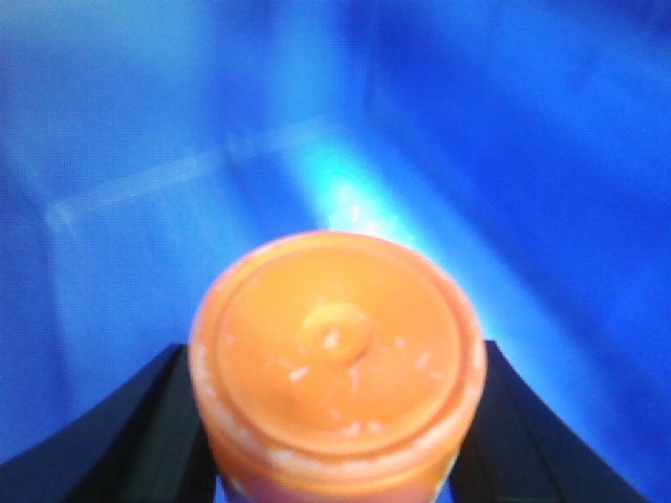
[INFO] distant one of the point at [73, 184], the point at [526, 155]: point at [73, 184]
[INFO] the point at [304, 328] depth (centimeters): 8.6
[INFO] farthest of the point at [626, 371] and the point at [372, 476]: point at [626, 371]
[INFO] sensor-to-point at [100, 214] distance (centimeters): 38.2
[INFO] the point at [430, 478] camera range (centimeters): 7.6
